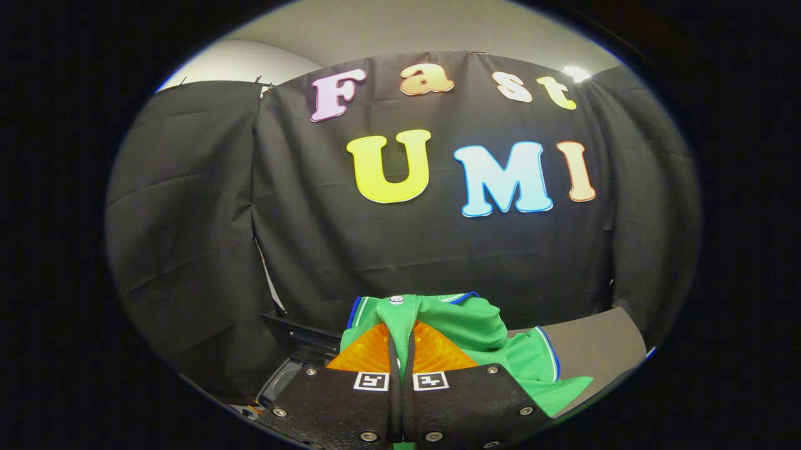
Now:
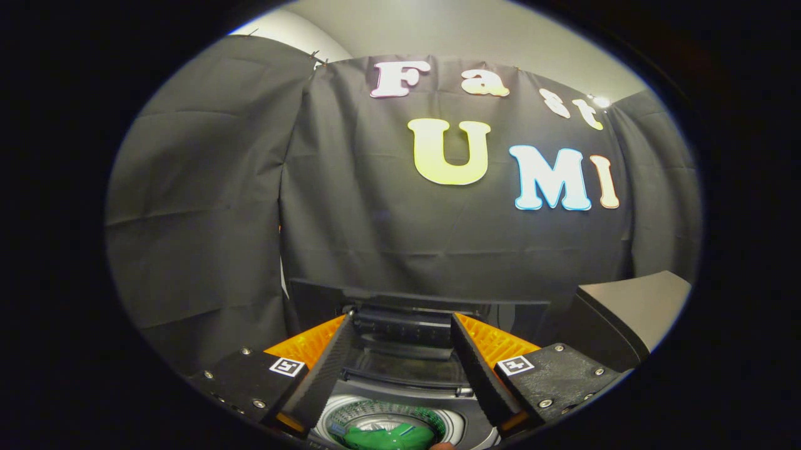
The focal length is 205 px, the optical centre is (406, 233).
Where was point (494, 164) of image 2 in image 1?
[439, 173]
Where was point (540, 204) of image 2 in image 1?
[490, 209]
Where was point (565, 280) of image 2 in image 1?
[527, 283]
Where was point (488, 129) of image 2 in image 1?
[428, 135]
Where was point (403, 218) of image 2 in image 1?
[354, 239]
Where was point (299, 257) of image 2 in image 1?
[281, 278]
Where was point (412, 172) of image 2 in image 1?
[357, 195]
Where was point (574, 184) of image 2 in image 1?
[530, 183]
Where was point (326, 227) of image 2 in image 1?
[296, 253]
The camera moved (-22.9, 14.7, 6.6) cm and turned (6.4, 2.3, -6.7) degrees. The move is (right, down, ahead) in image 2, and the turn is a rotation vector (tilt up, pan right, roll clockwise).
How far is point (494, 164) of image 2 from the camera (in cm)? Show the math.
In image 1: (439, 173)
Lens distortion: too large to triangulate
Depth by eye ≈ 69.7 cm
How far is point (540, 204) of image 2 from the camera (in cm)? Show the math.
In image 1: (490, 209)
Lens distortion: too large to triangulate
Depth by eye ≈ 66.5 cm
